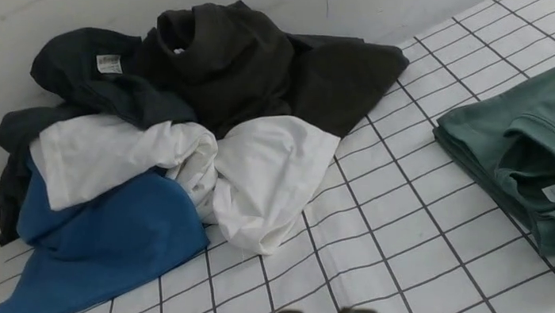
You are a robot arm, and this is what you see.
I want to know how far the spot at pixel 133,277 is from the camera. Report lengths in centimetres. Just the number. 66.4
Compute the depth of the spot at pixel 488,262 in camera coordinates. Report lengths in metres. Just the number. 0.488
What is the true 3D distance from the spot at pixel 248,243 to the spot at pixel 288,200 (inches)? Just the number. 2.1
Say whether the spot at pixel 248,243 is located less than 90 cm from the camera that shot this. Yes
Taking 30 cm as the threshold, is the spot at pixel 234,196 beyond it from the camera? Yes
